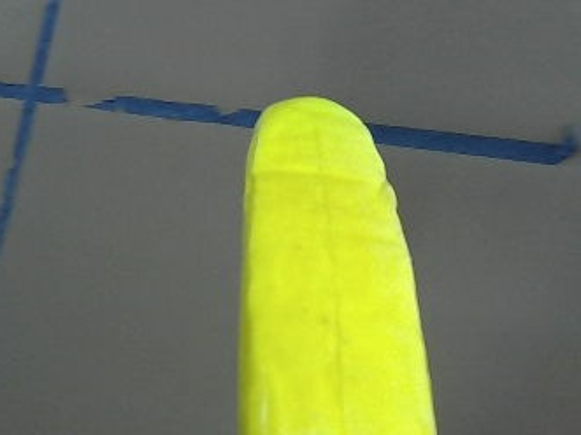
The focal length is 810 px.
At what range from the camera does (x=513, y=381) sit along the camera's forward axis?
0.37 m

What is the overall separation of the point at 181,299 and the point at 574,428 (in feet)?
0.67

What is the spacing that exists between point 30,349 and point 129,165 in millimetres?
123

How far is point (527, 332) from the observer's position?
371 millimetres

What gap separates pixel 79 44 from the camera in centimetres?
49.6

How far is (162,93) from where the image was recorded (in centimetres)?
46.7

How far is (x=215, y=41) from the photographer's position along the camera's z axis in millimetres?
459

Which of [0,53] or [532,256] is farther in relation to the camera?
[0,53]

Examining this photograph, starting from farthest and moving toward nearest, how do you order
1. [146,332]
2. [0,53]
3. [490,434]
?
[0,53] → [146,332] → [490,434]

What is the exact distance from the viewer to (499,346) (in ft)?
1.23

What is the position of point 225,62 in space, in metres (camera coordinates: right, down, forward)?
(-0.037, -0.087, 0.454)

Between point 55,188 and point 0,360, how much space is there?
0.11 metres

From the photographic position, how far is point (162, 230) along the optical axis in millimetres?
451

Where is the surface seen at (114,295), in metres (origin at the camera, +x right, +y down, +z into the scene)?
(-0.100, 0.044, 0.456)

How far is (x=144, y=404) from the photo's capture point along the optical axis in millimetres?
438

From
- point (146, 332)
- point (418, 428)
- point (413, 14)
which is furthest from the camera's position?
point (146, 332)

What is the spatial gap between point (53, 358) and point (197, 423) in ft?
0.33

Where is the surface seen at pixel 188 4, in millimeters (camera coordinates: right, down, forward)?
(-59, -125, 470)

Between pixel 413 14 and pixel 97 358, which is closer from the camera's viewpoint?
pixel 413 14

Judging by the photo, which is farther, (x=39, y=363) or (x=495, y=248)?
(x=39, y=363)

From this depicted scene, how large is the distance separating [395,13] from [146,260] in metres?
0.19

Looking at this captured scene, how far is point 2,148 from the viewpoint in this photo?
50.6 centimetres
